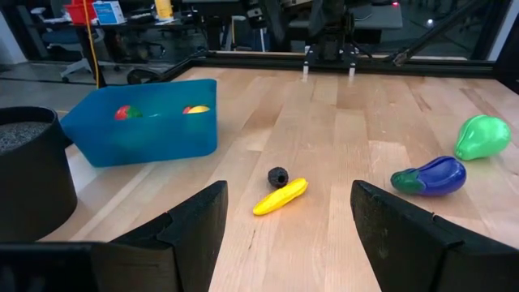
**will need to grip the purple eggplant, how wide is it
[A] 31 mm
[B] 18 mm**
[A]

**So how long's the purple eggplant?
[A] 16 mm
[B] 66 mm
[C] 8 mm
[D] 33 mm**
[B]

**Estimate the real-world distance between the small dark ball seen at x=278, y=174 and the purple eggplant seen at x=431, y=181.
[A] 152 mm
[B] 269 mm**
[A]

